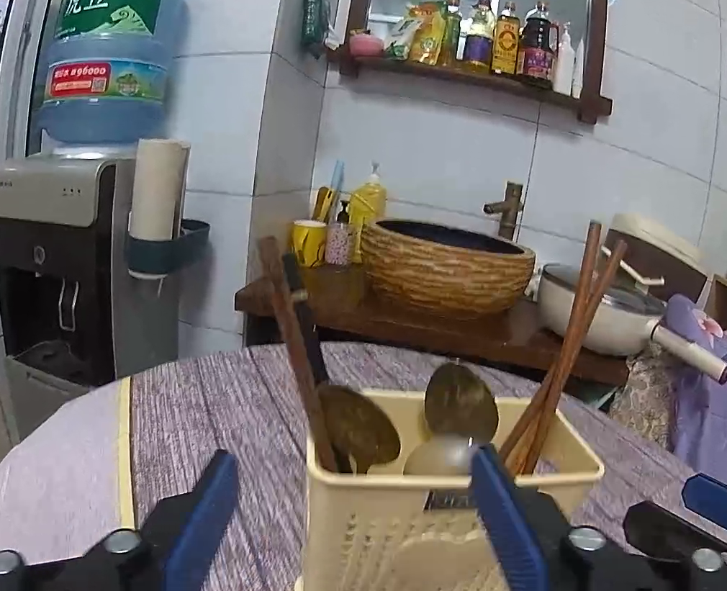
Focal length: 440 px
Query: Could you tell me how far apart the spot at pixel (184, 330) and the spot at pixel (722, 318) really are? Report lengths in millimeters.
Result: It's about 1479 mm.
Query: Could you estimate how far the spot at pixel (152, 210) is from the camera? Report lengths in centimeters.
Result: Estimated at 64.2 cm.
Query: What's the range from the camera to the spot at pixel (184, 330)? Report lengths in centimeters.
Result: The camera is 93.5 cm from the spot at pixel (184, 330).
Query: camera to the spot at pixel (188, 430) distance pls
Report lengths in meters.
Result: The depth is 0.383 m.
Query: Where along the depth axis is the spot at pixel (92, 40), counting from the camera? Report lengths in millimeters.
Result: I'd say 552 mm.
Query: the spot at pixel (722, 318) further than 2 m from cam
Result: no
